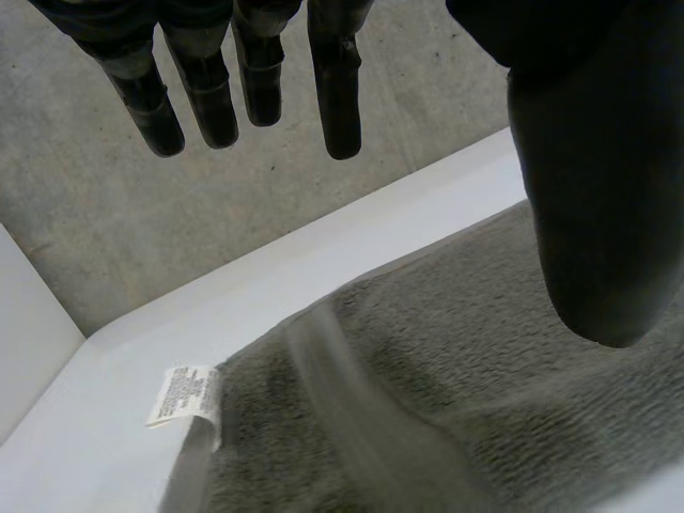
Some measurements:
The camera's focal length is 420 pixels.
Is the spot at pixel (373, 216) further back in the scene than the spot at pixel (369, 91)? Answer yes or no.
No

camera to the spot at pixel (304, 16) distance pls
Around 59.1 centimetres

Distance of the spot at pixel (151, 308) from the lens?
Around 59.2 centimetres

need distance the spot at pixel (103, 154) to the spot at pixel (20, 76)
Around 12.6 centimetres

